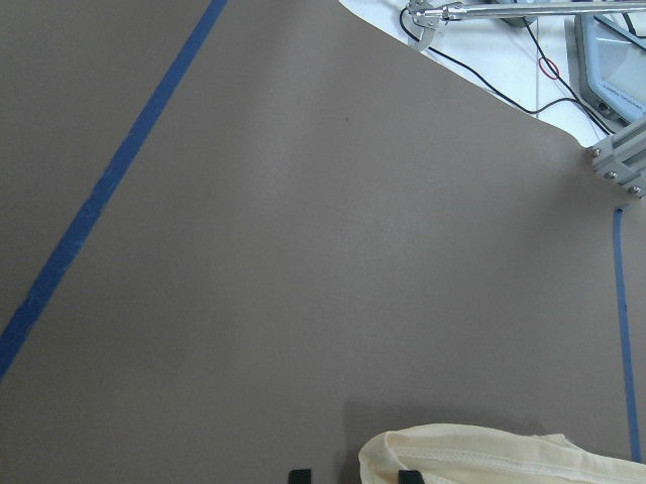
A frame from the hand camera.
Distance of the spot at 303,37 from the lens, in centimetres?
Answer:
37.0 cm.
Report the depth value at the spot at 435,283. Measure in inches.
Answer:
12.8 in.
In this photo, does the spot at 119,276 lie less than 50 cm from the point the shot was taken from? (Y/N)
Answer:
Y.
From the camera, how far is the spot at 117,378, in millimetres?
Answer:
224 mm.
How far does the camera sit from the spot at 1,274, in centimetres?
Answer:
22.2 cm.
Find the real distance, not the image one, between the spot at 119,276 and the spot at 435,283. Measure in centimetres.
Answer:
20.1 cm.
